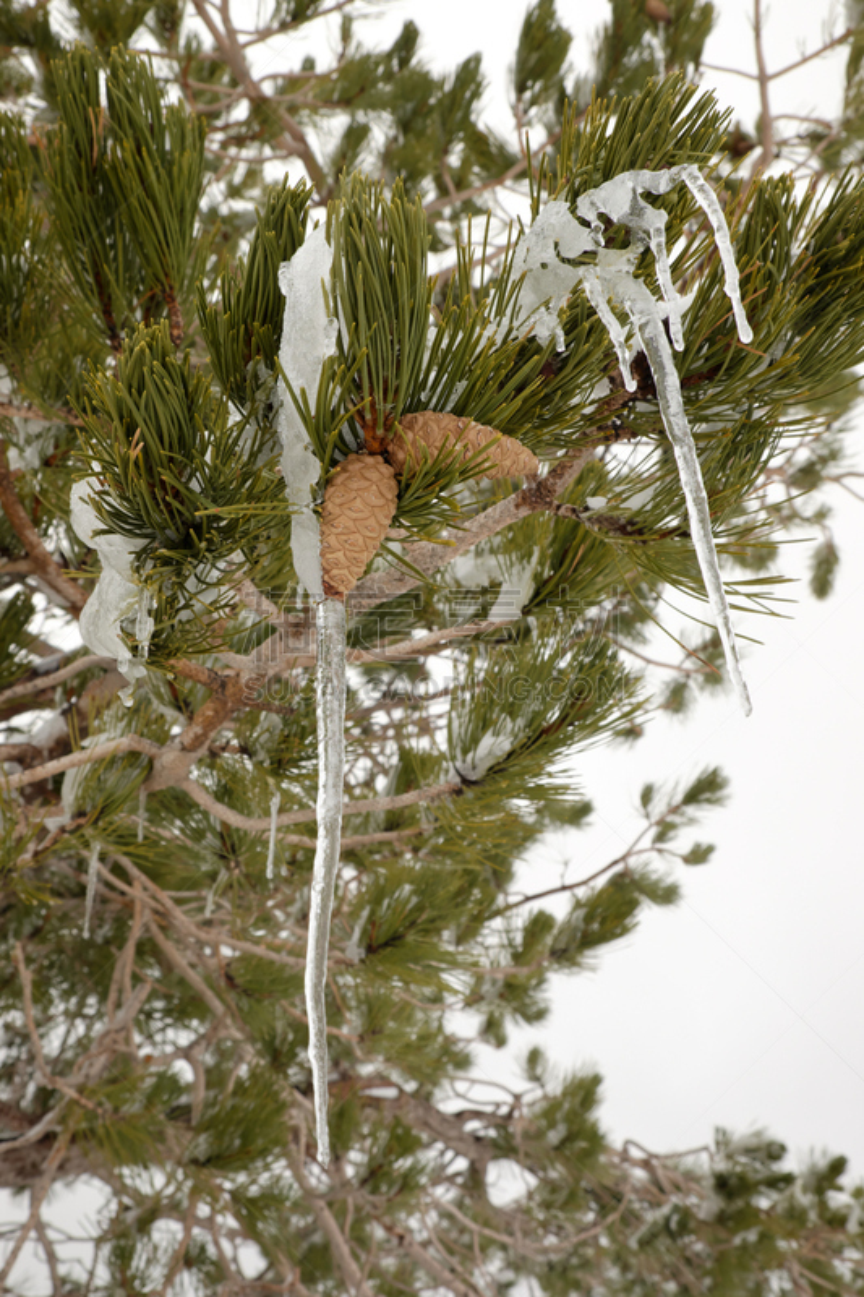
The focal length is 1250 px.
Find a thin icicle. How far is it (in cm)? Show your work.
Position in the image: (326, 851)
Edges: (321, 1163), (331, 599)
Span in pixels = sqrt((331 - 321)^2 + (1163 - 599)^2) = 564 px
True span ≈ 23.1 cm
Distance = focal length * true span / span in pixels = 1250 * 23.1 / 564 = 51.2 cm
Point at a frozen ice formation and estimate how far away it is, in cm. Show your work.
Position in the image: (641, 320)
Edges: (597, 188), (748, 714)
Span in pixels = sqrt((748 - 597)^2 + (714 - 188)^2) = 547 px
True span ≈ 21.4 cm
Distance = focal length * true span / span in pixels = 1250 * 21.4 / 547 = 48.9 cm
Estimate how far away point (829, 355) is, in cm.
56.2
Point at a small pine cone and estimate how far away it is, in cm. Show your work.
Position in the image: (459, 436)
Edges: (393, 432), (535, 458)
Span in pixels = sqrt((535 - 393)^2 + (458 - 432)^2) = 144 px
True span ≈ 6.1 cm
Distance = focal length * true span / span in pixels = 1250 * 6.1 / 144 = 53.0 cm
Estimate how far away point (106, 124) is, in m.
0.74
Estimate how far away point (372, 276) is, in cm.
48.4
